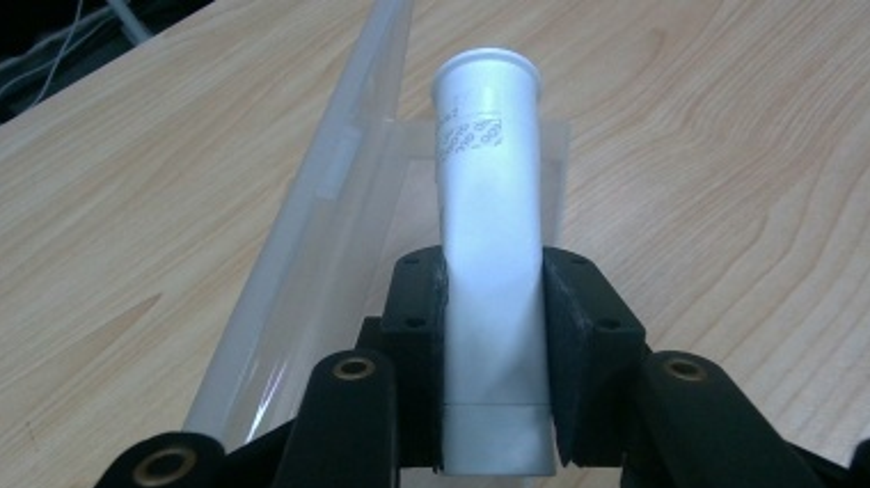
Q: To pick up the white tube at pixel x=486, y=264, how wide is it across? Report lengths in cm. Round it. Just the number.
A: 2
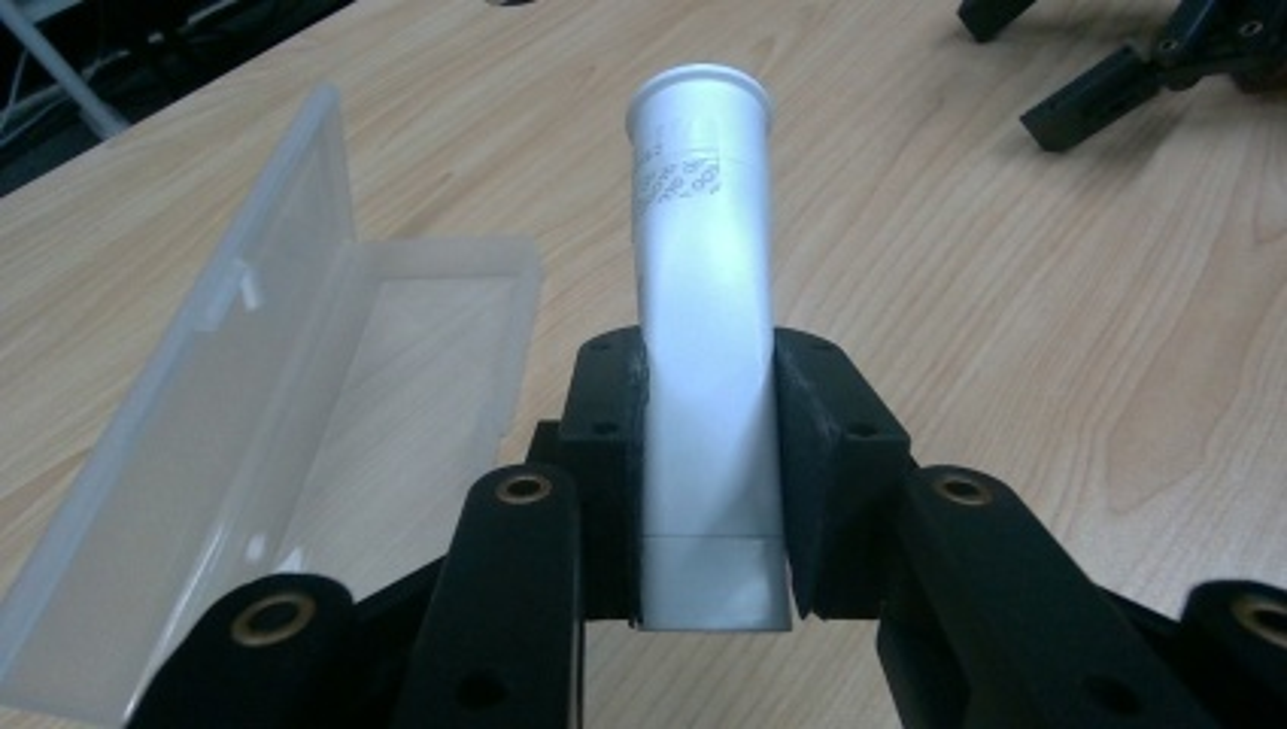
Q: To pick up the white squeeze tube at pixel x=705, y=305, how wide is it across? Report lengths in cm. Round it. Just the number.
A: 2
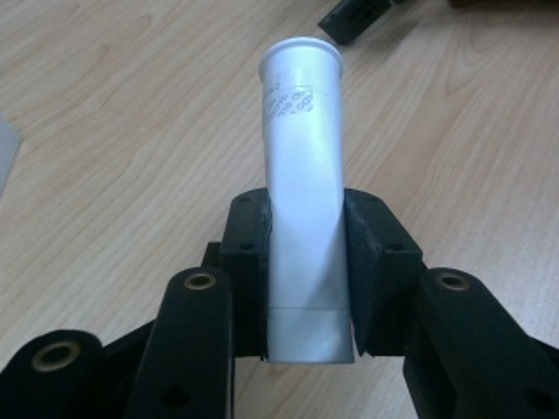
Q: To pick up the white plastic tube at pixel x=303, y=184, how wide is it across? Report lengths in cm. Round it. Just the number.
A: 2
